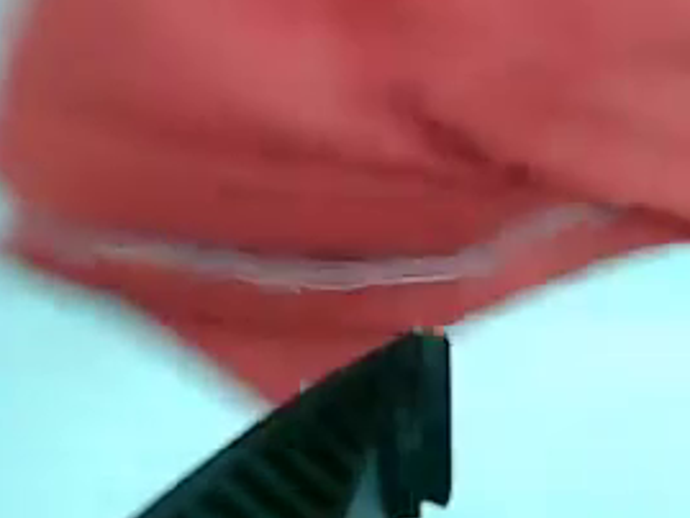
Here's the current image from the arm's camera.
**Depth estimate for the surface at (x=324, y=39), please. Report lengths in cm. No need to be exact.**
It's 19 centimetres away.

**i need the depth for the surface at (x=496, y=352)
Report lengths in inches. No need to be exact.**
Somewhere near 9 inches.

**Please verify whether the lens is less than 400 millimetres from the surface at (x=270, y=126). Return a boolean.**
true

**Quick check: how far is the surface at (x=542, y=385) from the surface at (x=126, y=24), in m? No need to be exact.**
About 0.10 metres apart.

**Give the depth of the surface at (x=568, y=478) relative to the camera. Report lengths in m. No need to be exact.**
Roughly 0.23 metres from the viewpoint.

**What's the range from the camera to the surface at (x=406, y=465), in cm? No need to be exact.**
Roughly 12 centimetres from the viewpoint.

